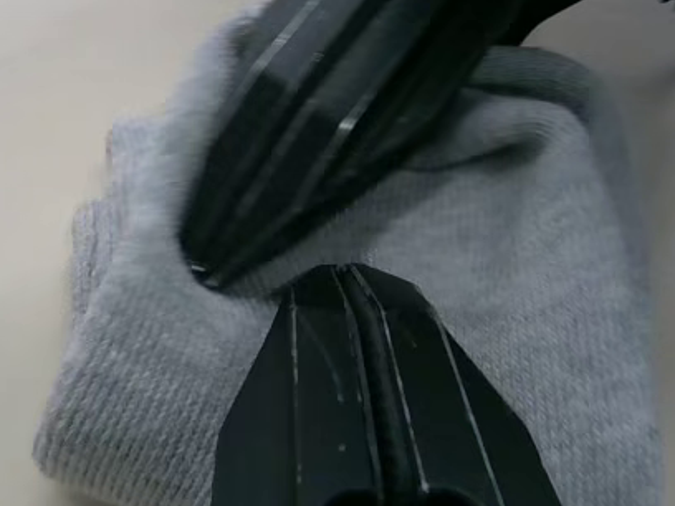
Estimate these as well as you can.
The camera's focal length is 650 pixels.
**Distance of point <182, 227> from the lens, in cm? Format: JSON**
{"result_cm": 9.3}

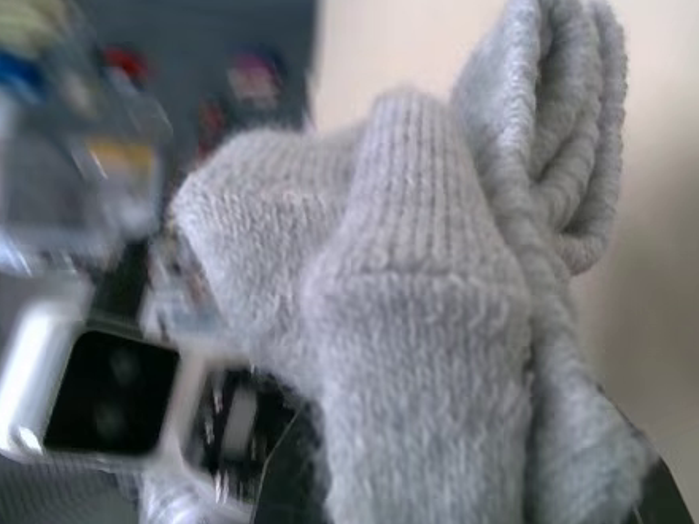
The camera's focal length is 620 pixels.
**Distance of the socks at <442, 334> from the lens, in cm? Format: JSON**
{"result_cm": 5.6}

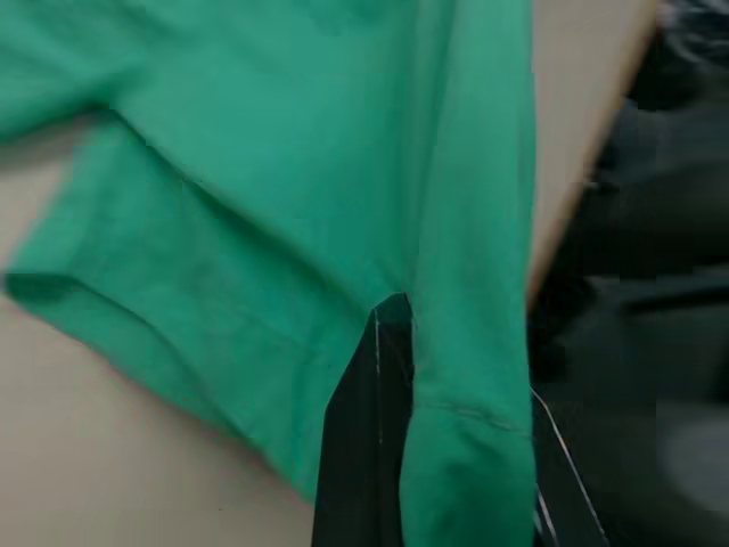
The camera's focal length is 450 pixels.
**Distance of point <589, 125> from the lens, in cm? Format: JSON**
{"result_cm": 21.8}

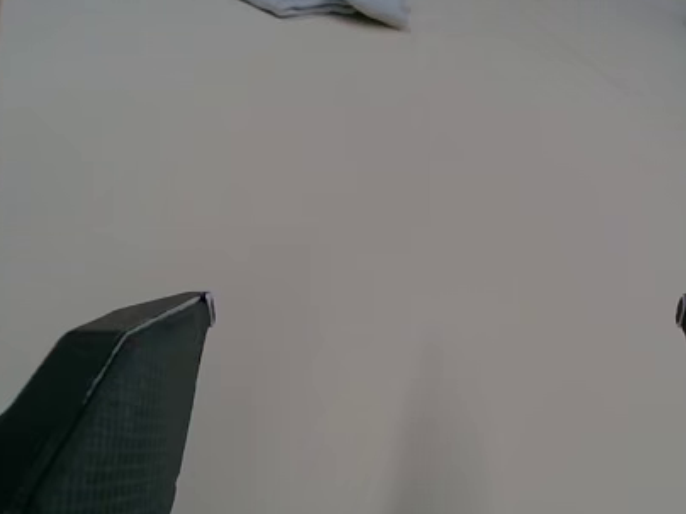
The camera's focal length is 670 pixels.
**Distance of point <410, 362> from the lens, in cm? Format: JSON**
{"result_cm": 19.6}

